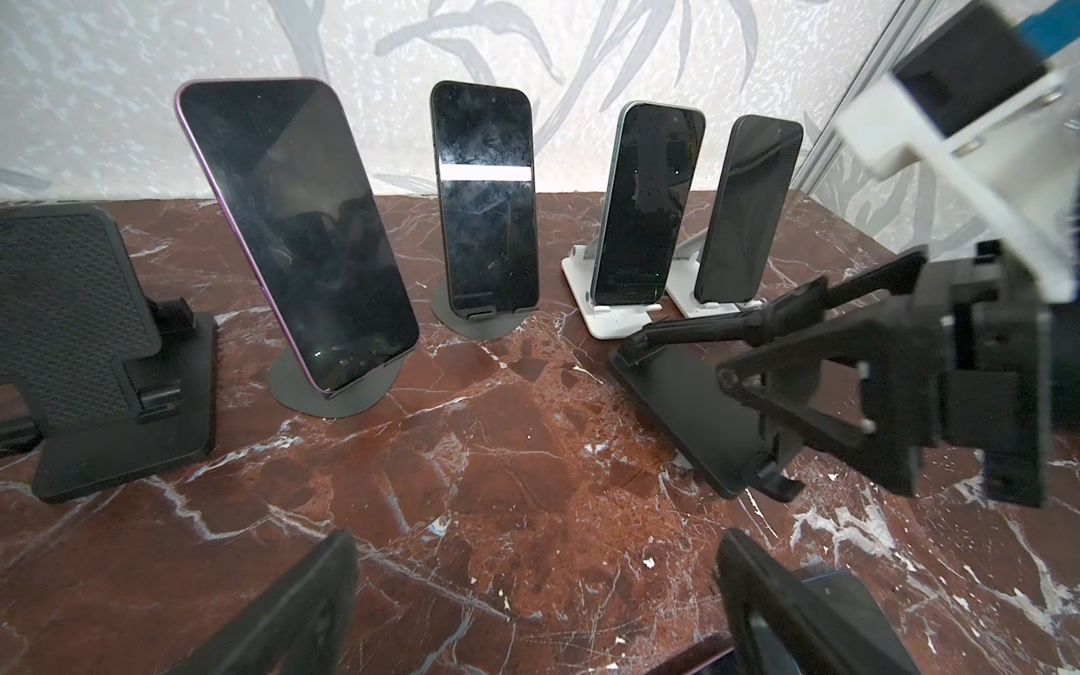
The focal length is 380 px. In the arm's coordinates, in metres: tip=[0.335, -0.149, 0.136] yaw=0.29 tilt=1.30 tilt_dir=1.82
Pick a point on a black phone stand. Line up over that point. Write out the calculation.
Black phone stand: pixel (107, 357)
Going straight down, the gripper lands at: (493, 655)
Offset right in the image ~ -0.200 m
Offset up in the image ~ 0.090 m
Image right, in the arm's axes = (cos(yaw), sin(yaw)) = (cos(0.29), sin(0.29)) = (0.958, 0.286)
Image up, in the arm's axes = (-sin(yaw), cos(yaw)) = (-0.286, 0.958)
Move = offset right * image right + offset up * image up = -0.200 * (0.958, 0.286) + 0.090 * (-0.286, 0.958) = (-0.217, 0.029) m
New position = tip + move = (0.335, -0.149) + (-0.217, 0.029) = (0.118, -0.120) m
Length of the move = sqrt((-0.217)**2 + 0.029**2) = 0.219 m
Already lined up (within 0.02 m)? 0.219 >= 0.02, so no
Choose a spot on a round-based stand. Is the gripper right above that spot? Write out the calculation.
Round-based stand: pixel (485, 329)
Going straight down, the gripper lands at: (493, 655)
Offset right in the image ~ -0.025 m
Offset up in the image ~ 0.205 m
Image right, in the arm's axes = (cos(yaw), sin(yaw)) = (cos(0.29), sin(0.29)) = (0.958, 0.286)
Image up, in the arm's axes = (-sin(yaw), cos(yaw)) = (-0.286, 0.958)
Move = offset right * image right + offset up * image up = -0.025 * (0.958, 0.286) + 0.205 * (-0.286, 0.958) = (-0.083, 0.189) m
New position = tip + move = (0.335, -0.149) + (-0.083, 0.189) = (0.252, 0.040) m
Length of the move = sqrt((-0.083)**2 + 0.189**2) = 0.206 m
Lined up (within 0.02 m)? 0.206 >= 0.02, so no
